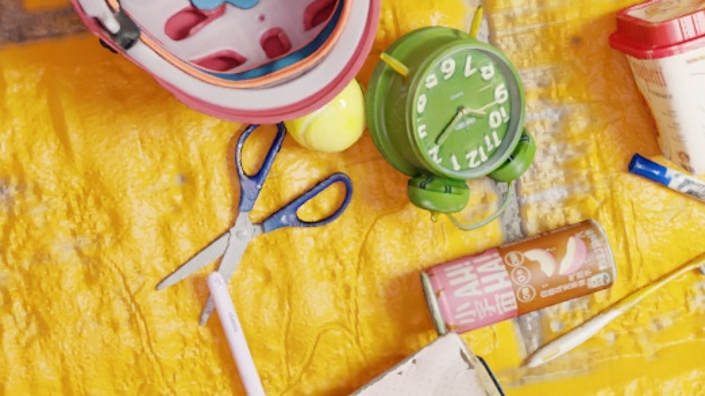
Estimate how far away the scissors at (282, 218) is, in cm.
94.9
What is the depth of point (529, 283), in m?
0.94
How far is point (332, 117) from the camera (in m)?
0.89
